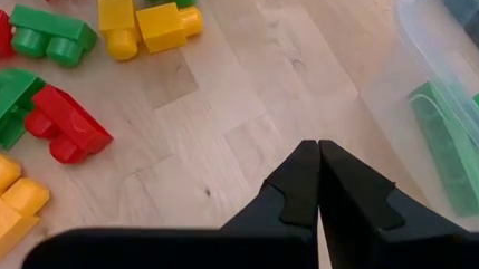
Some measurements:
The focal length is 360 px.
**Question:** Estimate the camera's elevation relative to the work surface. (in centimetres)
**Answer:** 33.2

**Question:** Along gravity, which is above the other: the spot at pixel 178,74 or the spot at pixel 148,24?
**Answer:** spot at pixel 148,24

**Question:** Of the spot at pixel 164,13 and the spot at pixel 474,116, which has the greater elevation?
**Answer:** spot at pixel 474,116

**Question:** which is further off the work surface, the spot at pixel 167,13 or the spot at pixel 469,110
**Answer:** spot at pixel 469,110

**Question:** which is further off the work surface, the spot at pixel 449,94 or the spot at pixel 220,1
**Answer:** spot at pixel 449,94

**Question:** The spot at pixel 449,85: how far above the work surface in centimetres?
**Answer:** 14.5

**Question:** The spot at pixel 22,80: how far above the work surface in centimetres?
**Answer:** 3.2

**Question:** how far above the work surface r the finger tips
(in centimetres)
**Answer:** 22.6

